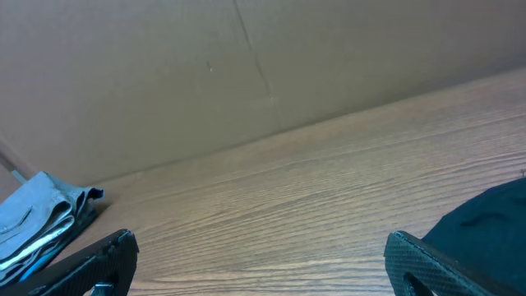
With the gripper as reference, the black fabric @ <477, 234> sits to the right.
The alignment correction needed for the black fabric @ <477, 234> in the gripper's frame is 20.5 cm right and 10.8 cm down.
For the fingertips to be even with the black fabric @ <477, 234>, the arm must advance 12.2 cm.
